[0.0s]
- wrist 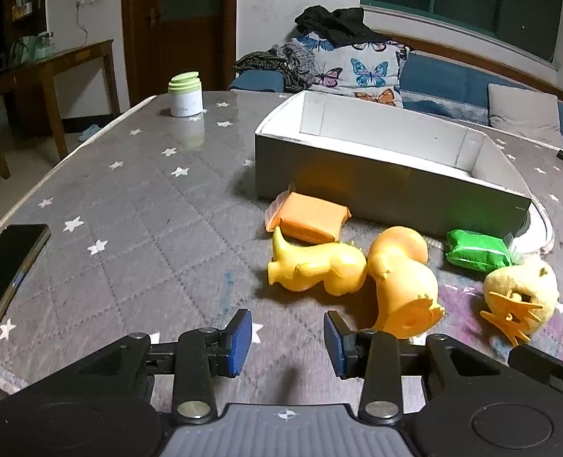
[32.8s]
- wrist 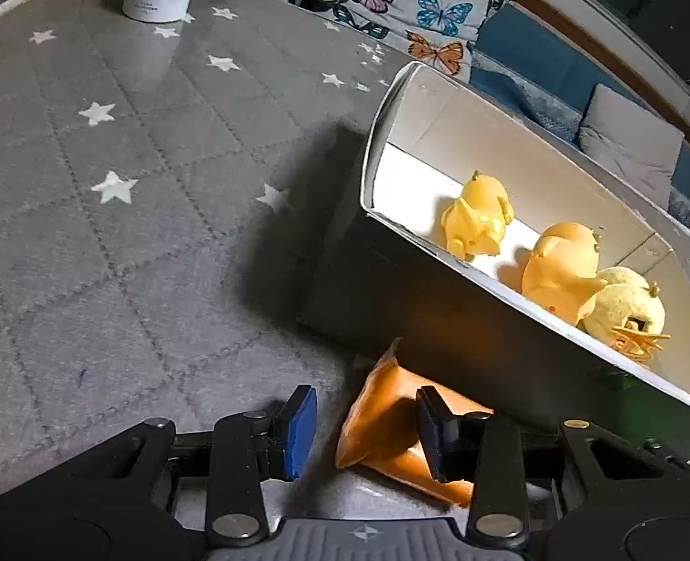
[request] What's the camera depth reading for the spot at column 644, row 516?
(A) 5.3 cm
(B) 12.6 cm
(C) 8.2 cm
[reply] (A)
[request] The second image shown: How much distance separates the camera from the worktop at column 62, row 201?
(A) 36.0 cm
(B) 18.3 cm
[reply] (B)
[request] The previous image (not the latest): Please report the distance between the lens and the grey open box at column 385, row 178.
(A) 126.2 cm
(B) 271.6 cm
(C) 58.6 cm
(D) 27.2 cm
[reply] (D)
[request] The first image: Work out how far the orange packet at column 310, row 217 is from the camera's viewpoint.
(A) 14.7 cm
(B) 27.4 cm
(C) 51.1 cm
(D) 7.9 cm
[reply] (B)
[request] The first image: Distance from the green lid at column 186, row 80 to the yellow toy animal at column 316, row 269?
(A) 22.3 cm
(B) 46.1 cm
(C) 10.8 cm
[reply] (B)
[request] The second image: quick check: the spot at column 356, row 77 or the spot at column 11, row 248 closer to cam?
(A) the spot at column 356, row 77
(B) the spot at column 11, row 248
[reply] (B)
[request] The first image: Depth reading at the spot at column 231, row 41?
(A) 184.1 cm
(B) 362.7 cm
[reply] (A)
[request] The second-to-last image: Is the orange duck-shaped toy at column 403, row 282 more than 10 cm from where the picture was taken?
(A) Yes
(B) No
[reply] (A)
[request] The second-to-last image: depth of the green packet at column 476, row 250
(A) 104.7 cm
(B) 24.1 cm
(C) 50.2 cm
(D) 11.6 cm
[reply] (B)
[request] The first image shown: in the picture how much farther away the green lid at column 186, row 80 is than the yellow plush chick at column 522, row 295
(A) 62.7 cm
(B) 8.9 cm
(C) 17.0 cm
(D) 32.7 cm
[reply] (D)
